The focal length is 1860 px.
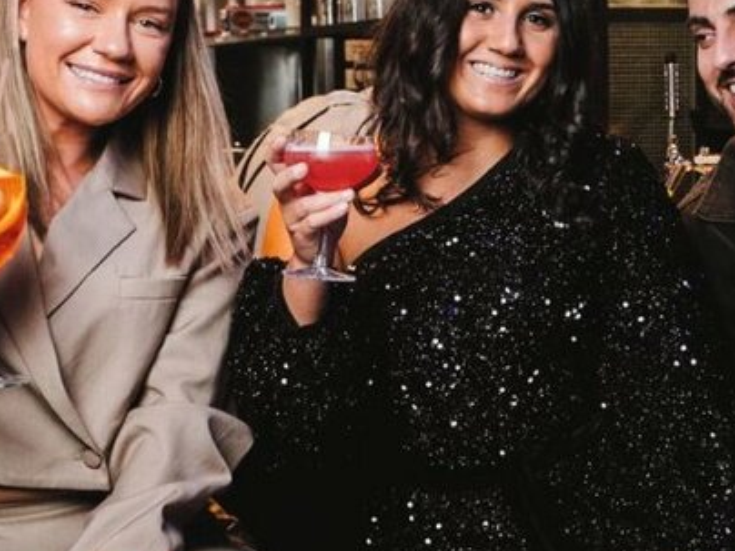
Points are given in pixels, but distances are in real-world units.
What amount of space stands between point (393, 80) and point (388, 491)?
1.94ft

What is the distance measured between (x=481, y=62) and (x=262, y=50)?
6.17m

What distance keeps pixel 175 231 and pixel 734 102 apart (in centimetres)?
81

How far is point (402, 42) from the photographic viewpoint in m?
2.62

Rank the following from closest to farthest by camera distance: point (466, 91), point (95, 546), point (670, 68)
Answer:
point (95, 546) → point (466, 91) → point (670, 68)

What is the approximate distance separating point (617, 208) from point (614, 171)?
0.19 ft

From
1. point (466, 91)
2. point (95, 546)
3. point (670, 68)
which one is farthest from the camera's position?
point (670, 68)

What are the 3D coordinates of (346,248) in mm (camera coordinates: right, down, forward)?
(-28, -37, 2558)

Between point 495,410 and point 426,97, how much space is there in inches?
18.7

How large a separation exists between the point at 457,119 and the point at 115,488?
2.45ft

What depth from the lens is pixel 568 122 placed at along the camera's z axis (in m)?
2.60

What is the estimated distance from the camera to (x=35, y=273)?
7.72 ft

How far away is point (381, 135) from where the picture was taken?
2.64 metres

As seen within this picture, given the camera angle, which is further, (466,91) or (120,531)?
(466,91)

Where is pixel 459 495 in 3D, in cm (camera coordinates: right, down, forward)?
(12, 29, 242)

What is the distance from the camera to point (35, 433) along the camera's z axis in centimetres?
231

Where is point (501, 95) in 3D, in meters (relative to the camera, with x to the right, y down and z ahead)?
(0.19, -0.25, 2.57)

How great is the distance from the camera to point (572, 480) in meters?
2.45

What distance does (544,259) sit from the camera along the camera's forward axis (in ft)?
8.19

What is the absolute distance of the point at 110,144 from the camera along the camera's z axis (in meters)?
2.49

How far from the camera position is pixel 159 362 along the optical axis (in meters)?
2.37

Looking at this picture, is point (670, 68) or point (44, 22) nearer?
point (44, 22)
